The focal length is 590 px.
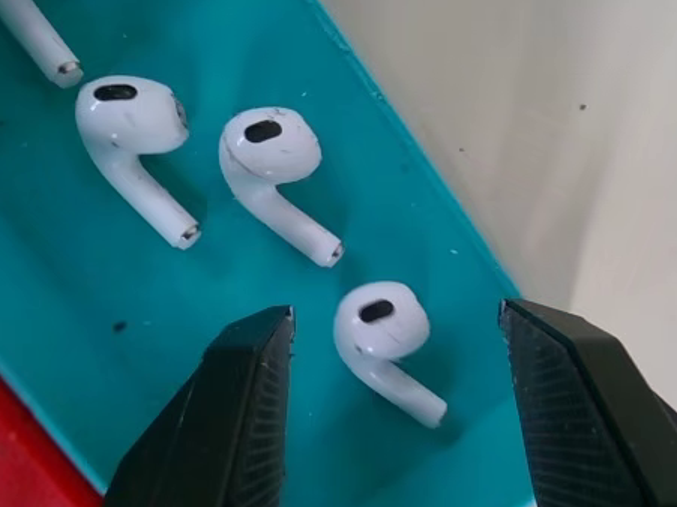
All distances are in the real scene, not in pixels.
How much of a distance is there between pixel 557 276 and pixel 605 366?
0.06 metres

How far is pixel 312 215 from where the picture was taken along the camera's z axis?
119mm

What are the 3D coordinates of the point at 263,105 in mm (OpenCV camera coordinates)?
(-14, -29, 117)

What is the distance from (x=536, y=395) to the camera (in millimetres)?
82

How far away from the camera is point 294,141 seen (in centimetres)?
11.0

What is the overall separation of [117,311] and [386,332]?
5.0 cm

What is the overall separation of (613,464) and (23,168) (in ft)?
0.35

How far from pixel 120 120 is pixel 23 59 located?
1.03 inches

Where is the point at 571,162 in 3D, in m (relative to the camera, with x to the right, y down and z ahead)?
(0.050, -0.019, 0.125)

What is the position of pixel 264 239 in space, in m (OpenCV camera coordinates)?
(-0.014, -0.003, 0.118)

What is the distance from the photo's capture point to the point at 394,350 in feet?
0.37

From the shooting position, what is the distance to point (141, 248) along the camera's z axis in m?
0.12

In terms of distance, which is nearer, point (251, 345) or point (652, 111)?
point (251, 345)

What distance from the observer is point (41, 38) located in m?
0.11

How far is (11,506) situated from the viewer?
108 millimetres

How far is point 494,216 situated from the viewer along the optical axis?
12.4cm

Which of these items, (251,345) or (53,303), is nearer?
(251,345)

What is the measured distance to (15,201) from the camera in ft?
0.36

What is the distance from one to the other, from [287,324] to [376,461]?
0.04 m
